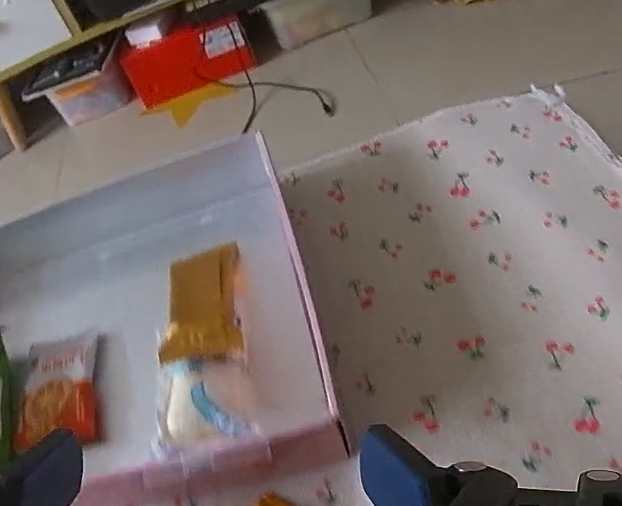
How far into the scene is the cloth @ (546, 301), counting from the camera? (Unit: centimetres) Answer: Estimated at 28.7 centimetres.
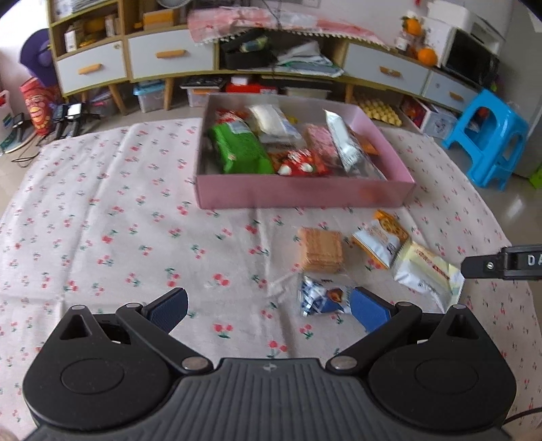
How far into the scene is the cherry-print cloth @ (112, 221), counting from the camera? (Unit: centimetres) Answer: Estimated at 23.3 centimetres.
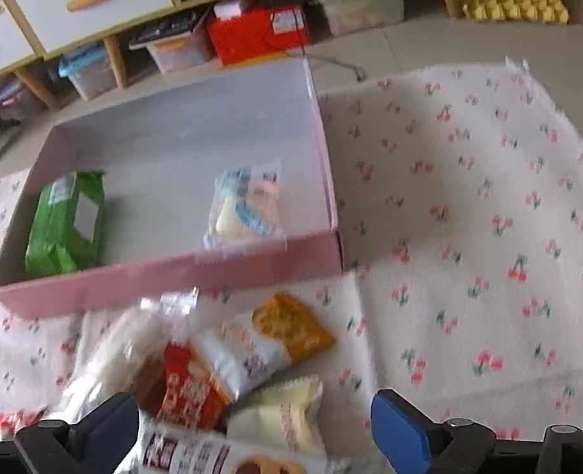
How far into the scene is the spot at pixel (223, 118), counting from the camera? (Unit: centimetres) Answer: Estimated at 42.2 centimetres.
